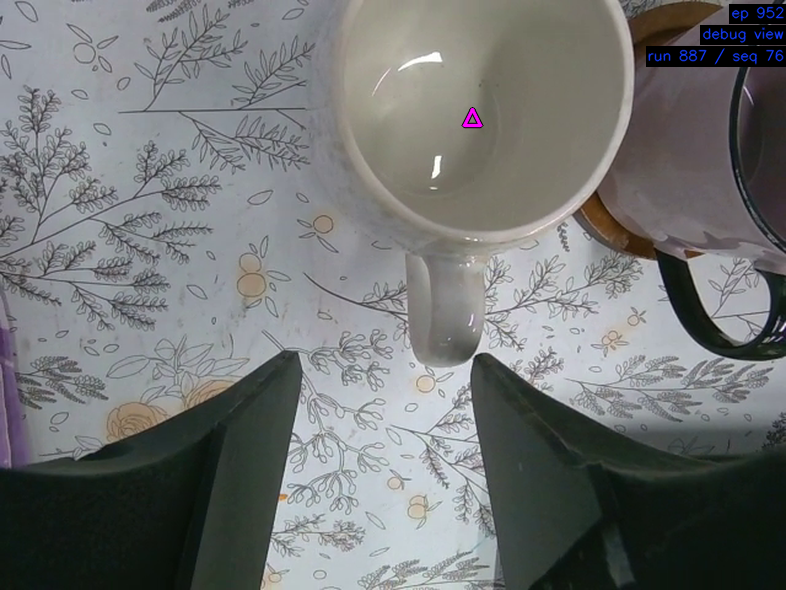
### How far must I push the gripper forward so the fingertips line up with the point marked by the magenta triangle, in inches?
4.2

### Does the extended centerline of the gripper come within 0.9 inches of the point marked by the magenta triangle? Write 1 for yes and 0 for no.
0

